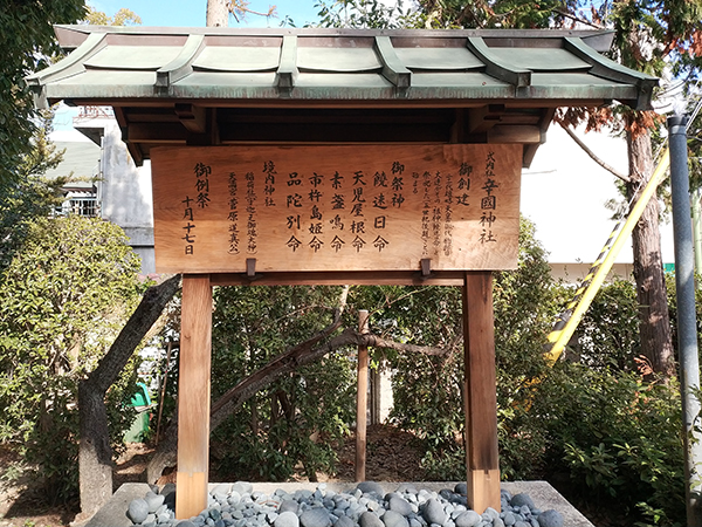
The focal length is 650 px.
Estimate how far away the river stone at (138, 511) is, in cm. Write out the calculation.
Endpoints: (138, 498), (138, 524)
Real size ≈ 12.2 cm
Apparent size = 524 - 498 = 26 px
Depth = focal length · real size / apparent size = 650 · 12.2 / 26 = 305.0 cm
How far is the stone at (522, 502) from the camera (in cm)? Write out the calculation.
Endpoints: (510, 501), (535, 507)
Real size ≈ 12.2 cm
Apparent size = √((535 - 510)² + (507 - 501)²) = 26 px
Depth = focal length · real size / apparent size = 650 · 12.2 / 26 = 305.0 cm
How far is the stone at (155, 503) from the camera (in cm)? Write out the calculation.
Endpoints: (152, 491), (152, 513)
Real size ≈ 10.2 cm
Apparent size = 513 - 491 = 22 px
Depth = focal length · real size / apparent size = 650 · 10.2 / 22 = 301.4 cm
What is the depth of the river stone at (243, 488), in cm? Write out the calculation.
Endpoints: (231, 488), (253, 488)
Real size ≈ 11.2 cm
Apparent size = 253 - 231 = 22 px
Depth = focal length · real size / apparent size = 650 · 11.2 / 22 = 330.9 cm
